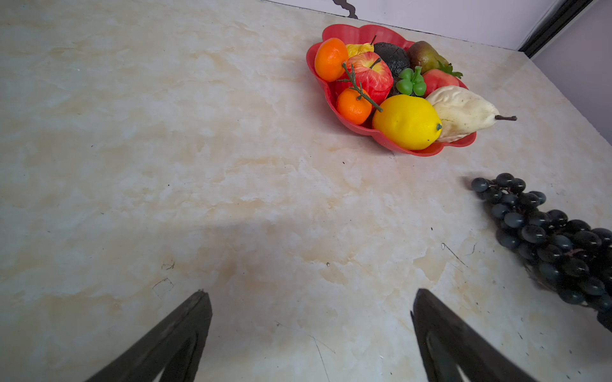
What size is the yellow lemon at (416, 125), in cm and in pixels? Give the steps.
Actual span: about 7.3 cm
Edge pixels: (382, 102), (436, 139)
Apparent span = sqrt((436 - 382)^2 + (139 - 102)^2) = 65 px
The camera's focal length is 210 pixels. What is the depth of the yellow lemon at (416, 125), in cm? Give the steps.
Distance from the camera = focal length * actual span / apparent span = 210 * 7.3 / 65 = 23.6 cm
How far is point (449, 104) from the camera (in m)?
0.255
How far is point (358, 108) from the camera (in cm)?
24.8
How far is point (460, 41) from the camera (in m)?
0.541
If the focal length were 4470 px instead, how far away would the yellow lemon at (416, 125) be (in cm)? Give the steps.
Distance from the camera = focal length * actual span / apparent span = 4470 * 7.3 / 65 = 502.0 cm
